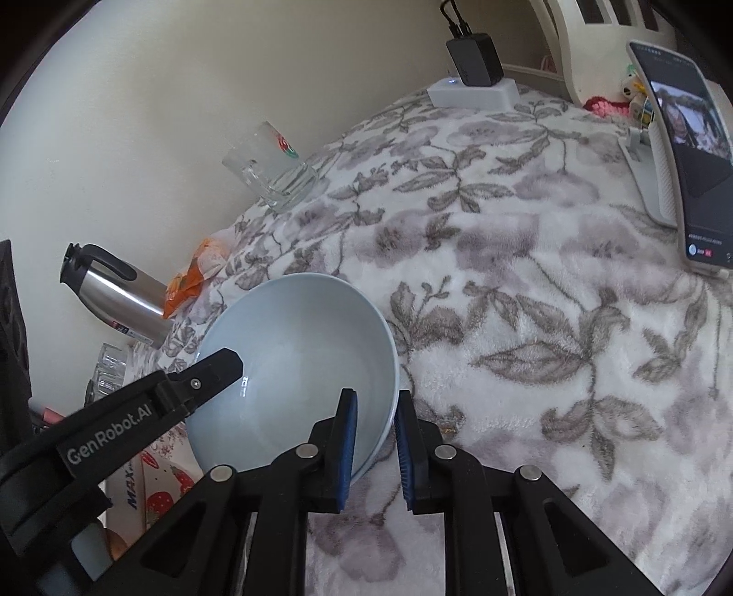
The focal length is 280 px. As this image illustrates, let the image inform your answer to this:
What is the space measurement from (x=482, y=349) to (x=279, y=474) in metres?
0.121

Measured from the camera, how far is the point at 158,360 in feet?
1.356

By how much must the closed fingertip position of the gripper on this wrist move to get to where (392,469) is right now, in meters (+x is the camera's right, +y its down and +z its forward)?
(0.011, 0.046, 0.015)

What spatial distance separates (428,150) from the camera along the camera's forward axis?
0.250 meters

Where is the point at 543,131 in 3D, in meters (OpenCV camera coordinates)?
(0.164, -0.183, 0.185)

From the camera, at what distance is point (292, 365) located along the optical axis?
0.527 feet

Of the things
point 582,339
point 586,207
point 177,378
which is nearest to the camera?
point 177,378

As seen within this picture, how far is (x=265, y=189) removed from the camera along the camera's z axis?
1.016 ft

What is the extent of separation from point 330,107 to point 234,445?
0.497m

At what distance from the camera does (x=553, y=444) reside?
0.107 metres

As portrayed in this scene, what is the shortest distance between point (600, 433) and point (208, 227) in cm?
63.0

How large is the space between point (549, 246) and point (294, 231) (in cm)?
25.9

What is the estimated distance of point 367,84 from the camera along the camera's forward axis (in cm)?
35.2

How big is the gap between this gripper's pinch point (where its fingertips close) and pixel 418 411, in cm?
3.6

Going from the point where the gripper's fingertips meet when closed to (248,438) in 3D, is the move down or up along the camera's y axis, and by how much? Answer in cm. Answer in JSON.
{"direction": "down", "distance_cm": 2.8}

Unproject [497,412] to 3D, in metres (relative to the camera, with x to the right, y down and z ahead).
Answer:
(0.064, 0.045, 0.129)

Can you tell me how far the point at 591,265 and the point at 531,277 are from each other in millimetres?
41

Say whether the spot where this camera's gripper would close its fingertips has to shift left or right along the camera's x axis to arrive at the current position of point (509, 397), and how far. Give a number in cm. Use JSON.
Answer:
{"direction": "right", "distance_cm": 6.9}

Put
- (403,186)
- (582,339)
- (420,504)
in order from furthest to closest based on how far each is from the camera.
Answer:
(403,186)
(582,339)
(420,504)

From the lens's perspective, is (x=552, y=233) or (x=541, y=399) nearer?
(x=541, y=399)

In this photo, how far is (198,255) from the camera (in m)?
0.371

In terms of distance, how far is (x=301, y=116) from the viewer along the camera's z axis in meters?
0.374

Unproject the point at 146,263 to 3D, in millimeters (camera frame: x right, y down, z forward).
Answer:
(-502, -134, 468)

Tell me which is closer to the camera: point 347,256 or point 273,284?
point 273,284

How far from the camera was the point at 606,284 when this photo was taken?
117mm

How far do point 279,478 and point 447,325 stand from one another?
0.127m

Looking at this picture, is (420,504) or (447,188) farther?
(447,188)
